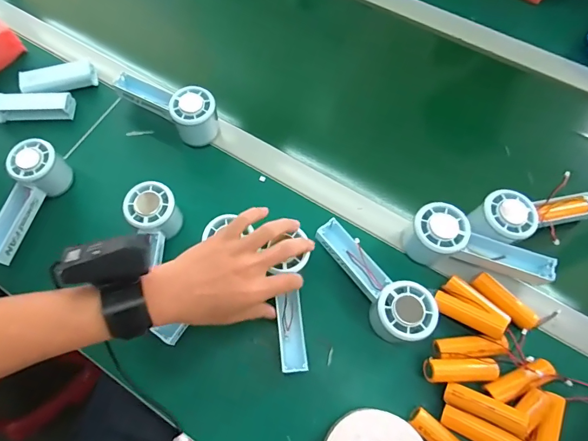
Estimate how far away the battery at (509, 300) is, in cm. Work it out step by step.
Endpoints: (477, 275), (535, 327)
Real size ~ 8.4 cm
Size in pixels = sqrt((535 - 477)**2 + (327 - 275)**2) = 78 px
Focal length ~ 400 px
Depth = focal length * real size / size in pixels = 400 * 8.4 / 78 = 43.1 cm
